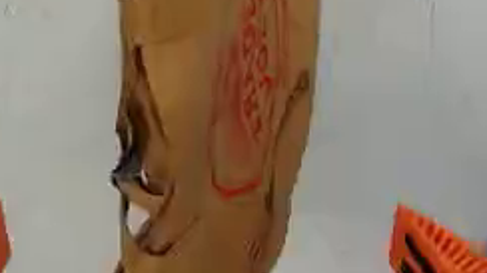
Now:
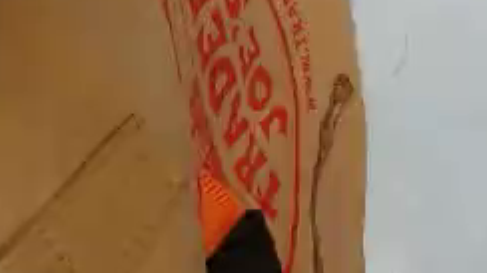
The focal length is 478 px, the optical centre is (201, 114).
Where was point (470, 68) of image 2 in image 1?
[383, 66]
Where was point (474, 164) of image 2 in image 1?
[385, 142]
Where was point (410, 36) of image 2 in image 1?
[339, 37]
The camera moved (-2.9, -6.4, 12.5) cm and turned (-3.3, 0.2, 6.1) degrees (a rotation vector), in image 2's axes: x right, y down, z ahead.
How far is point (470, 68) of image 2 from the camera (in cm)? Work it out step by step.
Same point in image 1: (383, 66)
Lens distortion: small
Without the rotation = (383, 66) rotated by (3.3, -0.2, -6.1) degrees = (375, 19)
Disparity in x = 375 − 470 = -95 px
Pixels from centre = 375 − 201 = 174 px
Depth = (focal length × move right − pixels from centre × move ahead) / disparity = (478 × (-2.9) − 174 × 12.5) / (-95) = (-1386.2 − 2175) / (-95) = -3561.2 / (-95) = 37.5 cm
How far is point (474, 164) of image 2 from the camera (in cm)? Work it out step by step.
Same point in image 1: (385, 142)
Lens distortion: small
Without the rotation = (385, 142) rotated by (3.3, -0.2, -6.1) degrees = (383, 95)
Disparity in x = 383 − 474 = -91 px
Pixels from centre = 383 − 201 = 182 px
Depth = (focal length × move right − pixels from centre × move ahead) / disparity = (478 × (-2.9) − 182 × 12.5) / (-91) = (-1386.2 − 2275) / (-91) = -3661.2 / (-91) = 40.2 cm
